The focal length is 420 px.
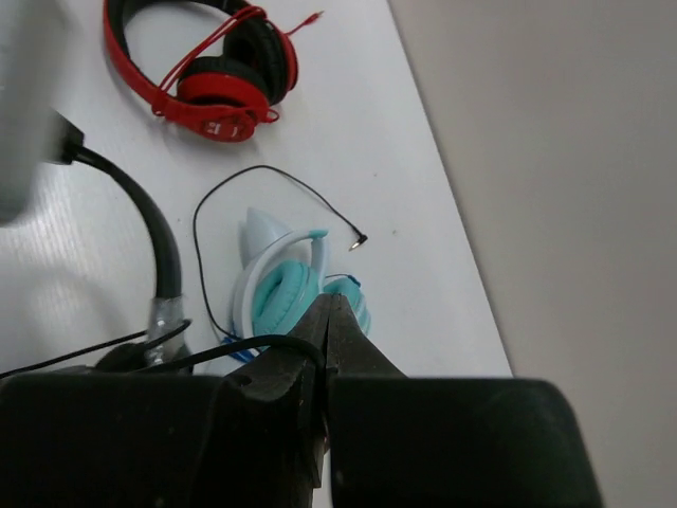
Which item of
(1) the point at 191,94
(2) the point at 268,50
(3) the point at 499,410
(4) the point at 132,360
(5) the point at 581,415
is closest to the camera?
(3) the point at 499,410

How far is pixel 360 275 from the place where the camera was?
51.8 centimetres

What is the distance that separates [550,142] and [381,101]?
0.24 meters

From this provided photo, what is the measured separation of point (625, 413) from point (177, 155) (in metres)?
0.62

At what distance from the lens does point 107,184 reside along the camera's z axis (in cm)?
37.5

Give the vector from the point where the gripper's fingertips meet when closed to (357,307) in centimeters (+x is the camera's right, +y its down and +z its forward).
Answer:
(1.5, 3.7, 26.4)

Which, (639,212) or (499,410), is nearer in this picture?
(499,410)

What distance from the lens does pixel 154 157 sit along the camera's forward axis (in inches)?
15.90

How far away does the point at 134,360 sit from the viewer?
0.589 feet

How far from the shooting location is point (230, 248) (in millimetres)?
430

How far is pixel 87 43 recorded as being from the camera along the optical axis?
1.273 feet

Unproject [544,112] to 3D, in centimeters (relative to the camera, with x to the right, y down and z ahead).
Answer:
(24.5, -17.2, 51.4)

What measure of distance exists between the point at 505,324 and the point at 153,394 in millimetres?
667

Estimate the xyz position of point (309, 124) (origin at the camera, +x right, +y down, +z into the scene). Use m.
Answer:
(-0.048, -0.158, 0.519)

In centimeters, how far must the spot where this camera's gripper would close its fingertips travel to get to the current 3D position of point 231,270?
29.9

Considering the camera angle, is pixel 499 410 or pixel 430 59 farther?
pixel 430 59

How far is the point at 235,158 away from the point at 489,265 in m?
0.41

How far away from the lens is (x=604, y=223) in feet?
1.61

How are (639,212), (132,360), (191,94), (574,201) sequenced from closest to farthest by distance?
(132,360)
(191,94)
(639,212)
(574,201)

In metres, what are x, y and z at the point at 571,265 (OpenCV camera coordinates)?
(0.290, 0.018, 0.534)

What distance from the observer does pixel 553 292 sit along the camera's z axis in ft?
1.85

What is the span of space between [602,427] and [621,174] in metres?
0.34

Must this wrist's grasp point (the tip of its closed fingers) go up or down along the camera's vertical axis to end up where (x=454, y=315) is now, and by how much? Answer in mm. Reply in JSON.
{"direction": "down", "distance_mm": 75}

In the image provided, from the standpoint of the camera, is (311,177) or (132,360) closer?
(132,360)

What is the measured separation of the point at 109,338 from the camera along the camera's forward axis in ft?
1.16

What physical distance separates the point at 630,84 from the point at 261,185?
410 mm

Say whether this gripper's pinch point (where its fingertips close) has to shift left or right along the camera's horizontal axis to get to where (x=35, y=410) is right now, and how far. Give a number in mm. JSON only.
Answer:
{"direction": "left", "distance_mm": 19}
